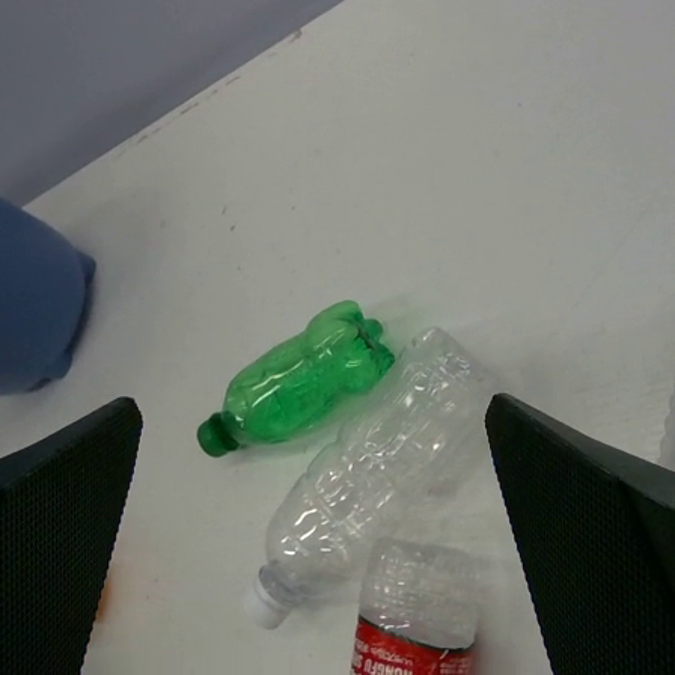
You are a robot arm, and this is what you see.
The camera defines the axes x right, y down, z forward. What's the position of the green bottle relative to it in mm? (-15, 39, 394)
